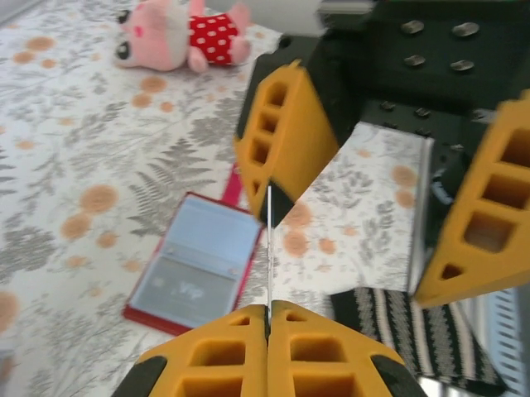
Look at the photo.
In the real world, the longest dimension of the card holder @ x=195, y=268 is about 15 cm.
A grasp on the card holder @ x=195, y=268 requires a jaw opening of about 10 cm.
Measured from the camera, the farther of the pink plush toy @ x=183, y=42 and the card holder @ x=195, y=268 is the pink plush toy.
